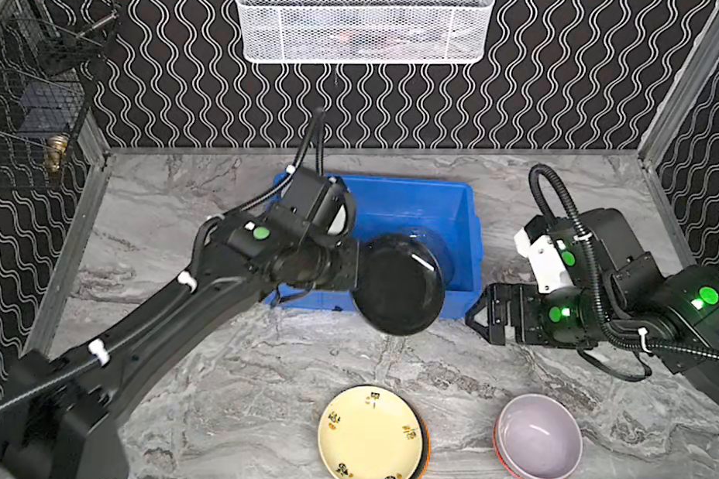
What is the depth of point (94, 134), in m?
1.21
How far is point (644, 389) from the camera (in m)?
0.91
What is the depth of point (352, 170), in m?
1.20
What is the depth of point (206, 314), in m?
0.52
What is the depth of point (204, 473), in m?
0.83
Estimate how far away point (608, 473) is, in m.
0.83
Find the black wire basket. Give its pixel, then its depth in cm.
(14, 115), 95.2 cm
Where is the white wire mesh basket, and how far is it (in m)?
(359, 14), 0.616 m
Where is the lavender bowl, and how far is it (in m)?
(538, 439), 0.831 m
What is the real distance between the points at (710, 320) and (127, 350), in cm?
46.6
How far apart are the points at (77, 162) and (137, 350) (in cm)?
86.0
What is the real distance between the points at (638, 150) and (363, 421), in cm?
85.3
